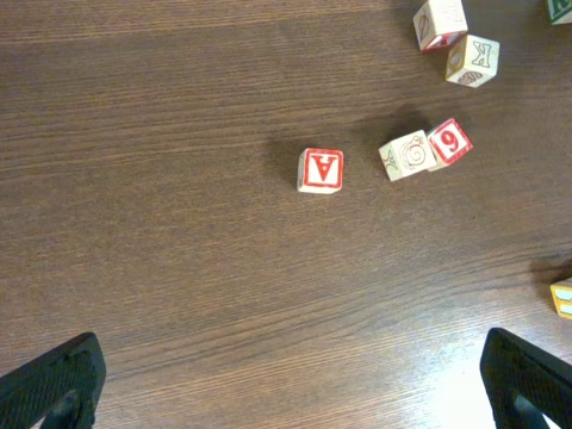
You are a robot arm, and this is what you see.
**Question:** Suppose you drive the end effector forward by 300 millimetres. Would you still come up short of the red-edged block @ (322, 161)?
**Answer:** No

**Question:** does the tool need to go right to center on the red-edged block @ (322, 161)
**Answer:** Yes

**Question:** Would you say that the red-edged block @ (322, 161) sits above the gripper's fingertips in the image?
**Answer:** Yes

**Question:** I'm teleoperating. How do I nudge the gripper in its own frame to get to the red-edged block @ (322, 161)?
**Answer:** Right by 21 millimetres; down by 21 millimetres; forward by 212 millimetres

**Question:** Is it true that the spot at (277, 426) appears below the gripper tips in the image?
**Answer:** Yes

